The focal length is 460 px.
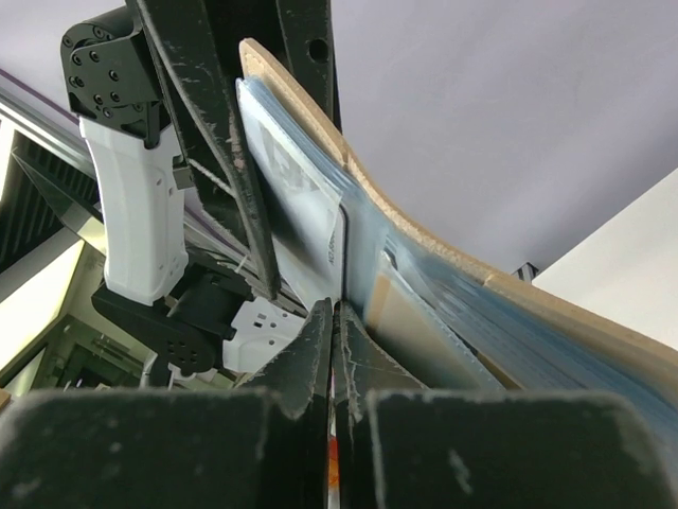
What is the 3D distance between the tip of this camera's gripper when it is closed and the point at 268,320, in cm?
30.1

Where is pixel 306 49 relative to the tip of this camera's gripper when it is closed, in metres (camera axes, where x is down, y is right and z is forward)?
(-0.089, -0.009, 0.010)

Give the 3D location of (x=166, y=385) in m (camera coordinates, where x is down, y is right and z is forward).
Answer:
(0.176, -0.232, 0.614)

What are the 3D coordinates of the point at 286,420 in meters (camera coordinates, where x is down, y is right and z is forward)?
(0.015, -0.005, 0.041)

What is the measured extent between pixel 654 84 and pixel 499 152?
18.2 centimetres

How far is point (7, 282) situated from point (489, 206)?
14.183 feet

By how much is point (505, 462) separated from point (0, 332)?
4959 millimetres

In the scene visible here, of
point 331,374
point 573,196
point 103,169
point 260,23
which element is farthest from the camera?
point 573,196

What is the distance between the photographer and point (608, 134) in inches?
22.22

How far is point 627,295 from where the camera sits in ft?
1.59

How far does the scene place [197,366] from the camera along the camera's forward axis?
1.413 feet

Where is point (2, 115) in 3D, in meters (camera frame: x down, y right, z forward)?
(-0.216, -0.521, 0.702)

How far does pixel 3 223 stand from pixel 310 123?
421.7cm

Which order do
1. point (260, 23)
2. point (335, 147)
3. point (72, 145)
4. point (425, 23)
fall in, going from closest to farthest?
1. point (335, 147)
2. point (260, 23)
3. point (425, 23)
4. point (72, 145)

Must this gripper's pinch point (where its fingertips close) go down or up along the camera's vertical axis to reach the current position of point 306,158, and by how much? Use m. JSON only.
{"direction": "up", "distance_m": 0.044}

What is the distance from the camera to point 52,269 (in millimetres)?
4121

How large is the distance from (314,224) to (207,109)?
55mm

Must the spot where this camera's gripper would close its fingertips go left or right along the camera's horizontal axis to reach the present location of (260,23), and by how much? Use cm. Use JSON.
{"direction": "left", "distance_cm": 2.5}

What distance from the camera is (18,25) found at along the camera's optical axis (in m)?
0.65

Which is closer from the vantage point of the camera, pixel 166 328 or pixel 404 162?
pixel 166 328

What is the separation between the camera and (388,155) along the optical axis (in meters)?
0.64

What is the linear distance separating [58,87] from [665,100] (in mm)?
827

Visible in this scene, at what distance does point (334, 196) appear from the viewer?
4.92 inches

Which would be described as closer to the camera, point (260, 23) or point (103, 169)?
point (260, 23)

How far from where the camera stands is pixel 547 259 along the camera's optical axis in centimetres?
68.1

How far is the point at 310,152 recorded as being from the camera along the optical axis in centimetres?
12.4

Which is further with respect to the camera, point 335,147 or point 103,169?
point 103,169
